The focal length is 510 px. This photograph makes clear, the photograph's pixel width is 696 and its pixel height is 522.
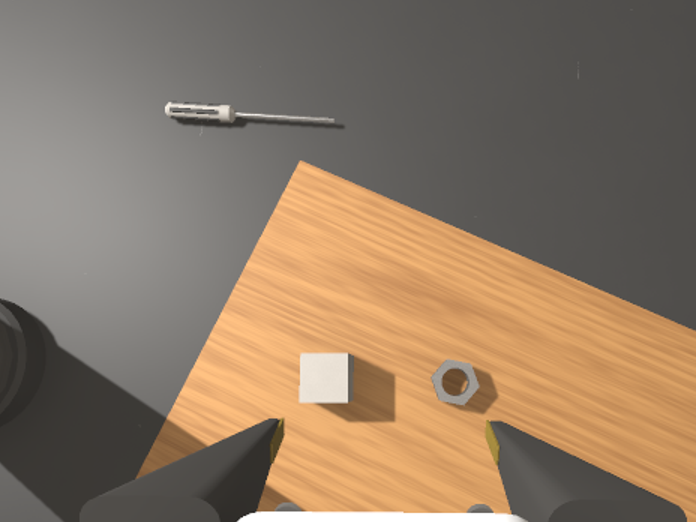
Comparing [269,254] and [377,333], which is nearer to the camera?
[377,333]

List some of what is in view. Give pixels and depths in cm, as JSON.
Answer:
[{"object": "cube", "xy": [326, 377], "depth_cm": 29.5}, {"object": "screwdriver", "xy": [224, 113], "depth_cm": 36.3}, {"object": "nut", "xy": [465, 392], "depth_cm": 29.7}]

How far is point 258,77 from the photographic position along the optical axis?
379 millimetres

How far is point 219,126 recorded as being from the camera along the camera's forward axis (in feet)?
1.227

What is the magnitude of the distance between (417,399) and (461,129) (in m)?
0.186

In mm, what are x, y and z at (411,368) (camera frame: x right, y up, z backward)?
(42, -69, -318)

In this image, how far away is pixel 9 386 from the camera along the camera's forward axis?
1.074 ft

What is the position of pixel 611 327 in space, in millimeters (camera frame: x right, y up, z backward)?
(168, -42, -307)

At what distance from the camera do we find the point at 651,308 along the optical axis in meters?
0.307

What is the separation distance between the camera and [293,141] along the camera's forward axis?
365mm

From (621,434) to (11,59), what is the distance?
50.1cm

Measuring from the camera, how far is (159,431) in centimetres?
32.9

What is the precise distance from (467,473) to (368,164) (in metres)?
0.213

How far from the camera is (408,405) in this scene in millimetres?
313

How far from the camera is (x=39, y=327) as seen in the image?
356mm

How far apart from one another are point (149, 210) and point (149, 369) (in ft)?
0.359
